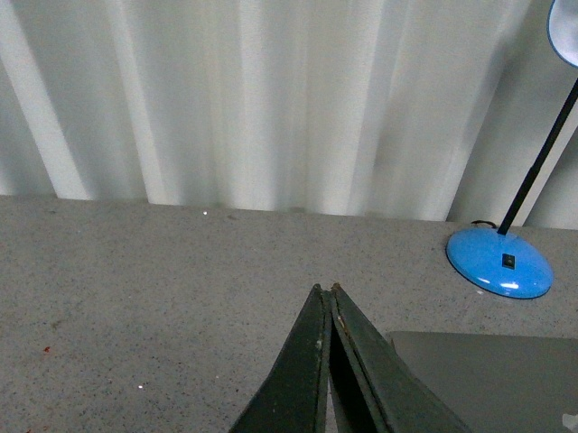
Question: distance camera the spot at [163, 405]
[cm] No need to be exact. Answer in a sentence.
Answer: The z-distance from the camera to the spot at [163, 405] is 32 centimetres.

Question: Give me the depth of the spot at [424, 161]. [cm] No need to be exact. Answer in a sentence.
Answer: The z-distance from the camera to the spot at [424, 161] is 56 centimetres.

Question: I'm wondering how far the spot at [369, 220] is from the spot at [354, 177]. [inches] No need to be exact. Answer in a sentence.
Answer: A straight line from the spot at [354, 177] to the spot at [369, 220] would be 3 inches long.

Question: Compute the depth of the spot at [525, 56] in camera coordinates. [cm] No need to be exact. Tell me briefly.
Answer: The spot at [525, 56] sits 47 centimetres from the camera.

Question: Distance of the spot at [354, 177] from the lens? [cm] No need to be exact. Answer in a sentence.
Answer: From where the picture was taken, the spot at [354, 177] is about 55 centimetres away.

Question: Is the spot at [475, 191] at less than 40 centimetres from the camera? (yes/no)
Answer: No.

